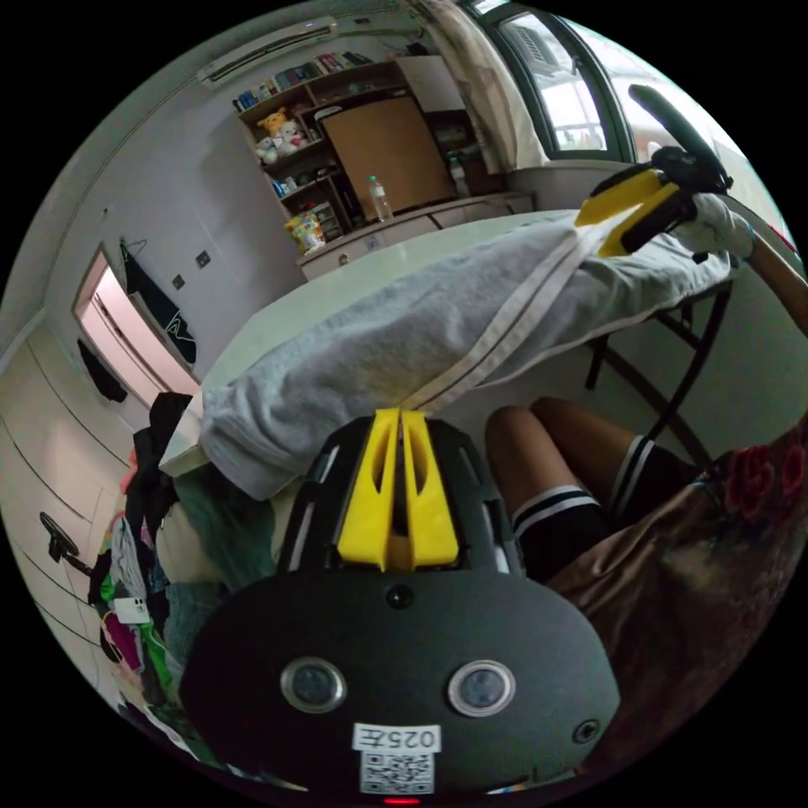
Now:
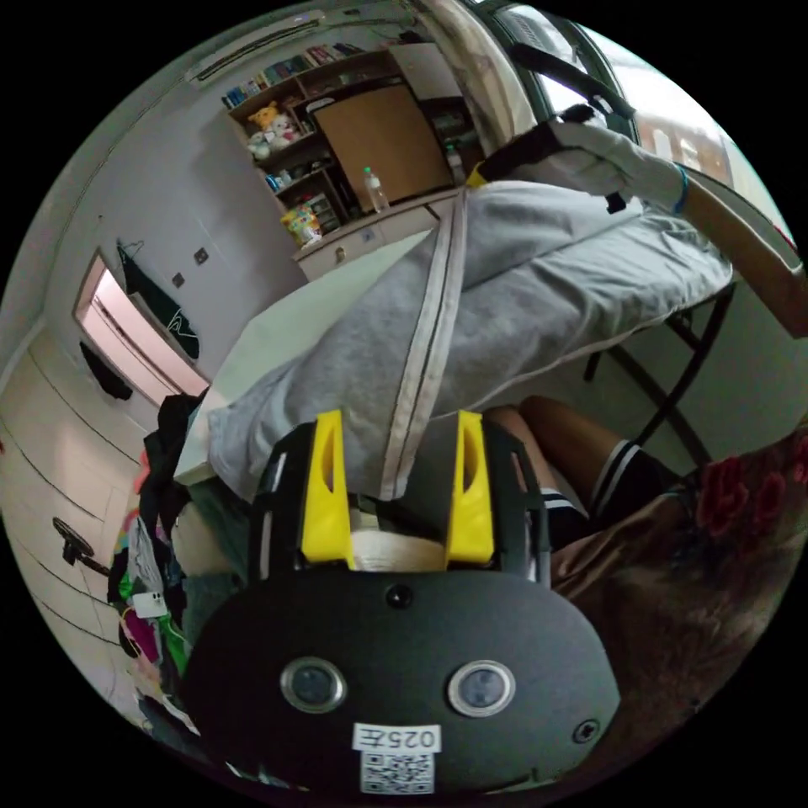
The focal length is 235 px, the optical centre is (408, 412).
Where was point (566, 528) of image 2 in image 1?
[594, 526]
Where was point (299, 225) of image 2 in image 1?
[302, 232]
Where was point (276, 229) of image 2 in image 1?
[279, 235]
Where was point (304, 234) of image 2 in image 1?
[307, 240]
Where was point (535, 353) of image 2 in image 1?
[571, 322]
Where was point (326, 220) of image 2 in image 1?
[330, 229]
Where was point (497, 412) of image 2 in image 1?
[510, 412]
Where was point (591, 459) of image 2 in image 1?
[609, 455]
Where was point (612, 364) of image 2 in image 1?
[611, 373]
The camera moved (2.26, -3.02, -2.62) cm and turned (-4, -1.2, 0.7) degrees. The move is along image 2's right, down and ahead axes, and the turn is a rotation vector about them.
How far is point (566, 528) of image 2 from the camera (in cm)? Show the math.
Same point in image 1: (594, 526)
Lens distortion: too large to triangulate
Depth by eye ~ 22.2 cm
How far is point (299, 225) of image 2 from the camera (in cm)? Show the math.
Same point in image 1: (302, 232)
Lens distortion: too large to triangulate
Depth by eye ~ 88.5 cm
